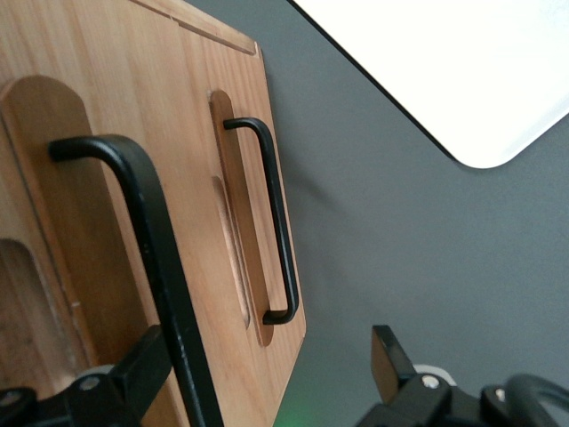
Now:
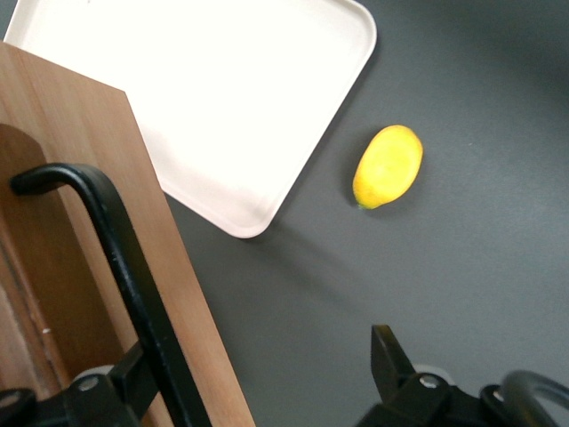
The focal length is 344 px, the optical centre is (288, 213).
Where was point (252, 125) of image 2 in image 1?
[534, 28]
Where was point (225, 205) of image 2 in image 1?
[458, 125]
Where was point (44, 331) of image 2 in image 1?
moved
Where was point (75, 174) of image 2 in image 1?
moved
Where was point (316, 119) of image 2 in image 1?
out of view
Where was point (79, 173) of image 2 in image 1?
moved
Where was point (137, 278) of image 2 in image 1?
on the gripper
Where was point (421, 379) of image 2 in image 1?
on the gripper
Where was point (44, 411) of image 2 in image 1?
on the gripper
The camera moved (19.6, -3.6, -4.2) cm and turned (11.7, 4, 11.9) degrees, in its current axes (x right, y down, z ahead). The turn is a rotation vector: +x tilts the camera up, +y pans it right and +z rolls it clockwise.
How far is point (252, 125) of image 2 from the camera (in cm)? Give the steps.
In image 1: (534, 28)
Lens distortion: small
Corrected for the turn = (534, 28) rotated by (-11.7, -4, -11.9) degrees = (449, 78)
Disparity in x = 449 - 252 = 197 px
Pixels from centre = 449 - 288 = 161 px
Depth = (focal length · move right - pixels from centre · move ahead) / disparity = (344 · 19.6 - 161 · (-4.2)) / 197 = (6742.4 - (-676.2)) / 197 = 7418.6 / 197 = 37.7 cm
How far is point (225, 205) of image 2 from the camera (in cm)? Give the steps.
In image 1: (458, 125)
Lens distortion: small
Corrected for the turn = (458, 125) rotated by (-11.7, -4, -11.9) degrees = (410, 170)
Disparity in x = 410 - 225 = 185 px
Pixels from centre = 410 - 288 = 122 px
Depth = (focal length · move right - pixels from centre · move ahead) / disparity = (344 · 19.6 - 122 · (-4.2)) / 185 = (6742.4 - (-512.4)) / 185 = 7254.8 / 185 = 39.2 cm
